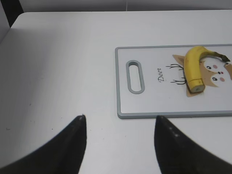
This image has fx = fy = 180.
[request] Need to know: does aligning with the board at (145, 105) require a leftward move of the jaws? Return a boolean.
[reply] false
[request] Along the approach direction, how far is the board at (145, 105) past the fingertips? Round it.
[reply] Along the tool axis, the board at (145, 105) sits beyond the tool tip by 25 centimetres.
